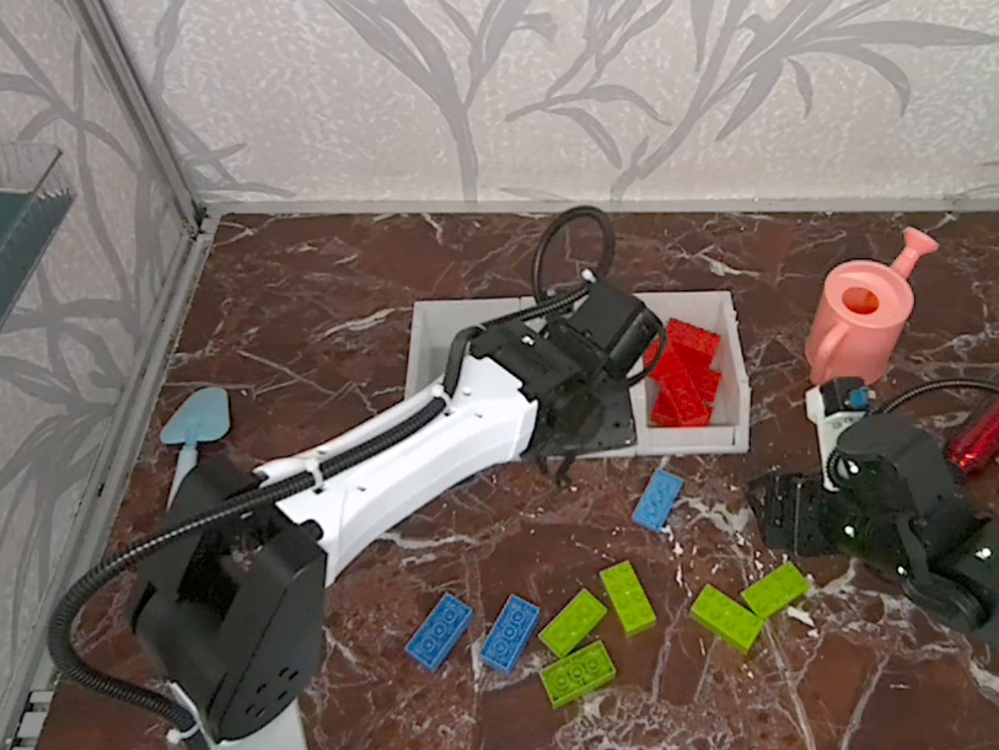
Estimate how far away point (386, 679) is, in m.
0.846
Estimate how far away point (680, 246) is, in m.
1.192
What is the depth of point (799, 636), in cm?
86.8
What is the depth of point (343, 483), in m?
0.496
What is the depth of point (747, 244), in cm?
120.0
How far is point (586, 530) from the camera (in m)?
0.942
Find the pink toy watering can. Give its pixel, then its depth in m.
(855, 330), 0.969 m
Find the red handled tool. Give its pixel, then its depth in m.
(994, 429), 0.974 m
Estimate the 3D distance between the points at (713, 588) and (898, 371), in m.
0.361
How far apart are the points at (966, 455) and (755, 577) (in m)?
0.266
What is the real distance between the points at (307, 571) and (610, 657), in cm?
47.0
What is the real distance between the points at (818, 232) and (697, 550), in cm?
48.6
